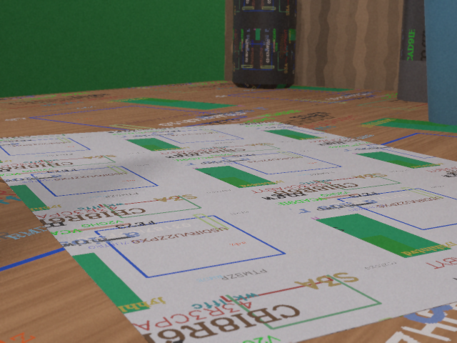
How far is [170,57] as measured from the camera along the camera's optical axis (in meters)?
3.664

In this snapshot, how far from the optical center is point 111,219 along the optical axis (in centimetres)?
21.4

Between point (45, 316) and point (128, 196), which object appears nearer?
point (45, 316)

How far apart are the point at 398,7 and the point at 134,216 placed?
0.642 metres

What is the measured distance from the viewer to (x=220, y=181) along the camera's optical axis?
0.274 metres

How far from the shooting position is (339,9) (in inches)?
32.27

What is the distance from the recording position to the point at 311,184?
0.269 meters

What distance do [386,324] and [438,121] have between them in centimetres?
36.1

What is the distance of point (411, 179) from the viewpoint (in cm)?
28.3

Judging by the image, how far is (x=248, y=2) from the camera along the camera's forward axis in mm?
749

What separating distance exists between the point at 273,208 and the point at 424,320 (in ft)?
0.315

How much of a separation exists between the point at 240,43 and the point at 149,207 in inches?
22.13

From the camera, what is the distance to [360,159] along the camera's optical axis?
12.86 inches

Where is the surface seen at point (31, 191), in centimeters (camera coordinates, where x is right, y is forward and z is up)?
(-7.7, 25.2, -0.8)

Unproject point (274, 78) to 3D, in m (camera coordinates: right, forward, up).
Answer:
(0.054, 0.763, 0.110)

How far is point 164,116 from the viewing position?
0.493 meters

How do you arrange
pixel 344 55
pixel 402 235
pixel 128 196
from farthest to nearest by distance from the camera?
pixel 344 55 → pixel 128 196 → pixel 402 235

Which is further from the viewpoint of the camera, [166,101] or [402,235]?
[166,101]

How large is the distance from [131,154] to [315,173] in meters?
0.098

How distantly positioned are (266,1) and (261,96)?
140mm

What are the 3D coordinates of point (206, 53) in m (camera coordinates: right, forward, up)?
(-0.126, 3.605, 0.656)

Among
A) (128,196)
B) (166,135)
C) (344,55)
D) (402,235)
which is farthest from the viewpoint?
(344,55)
